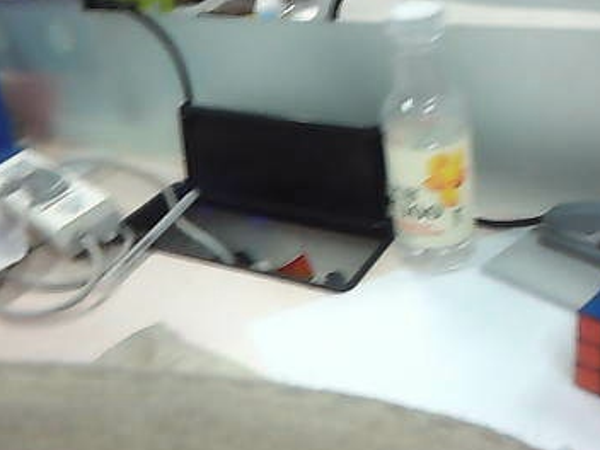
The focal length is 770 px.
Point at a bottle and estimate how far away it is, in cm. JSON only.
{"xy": [426, 125], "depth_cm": 55.1}
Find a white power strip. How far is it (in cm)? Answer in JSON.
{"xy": [67, 210], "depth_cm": 68.2}
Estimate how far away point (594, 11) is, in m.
0.68
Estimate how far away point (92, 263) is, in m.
0.67
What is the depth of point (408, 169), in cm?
56.9
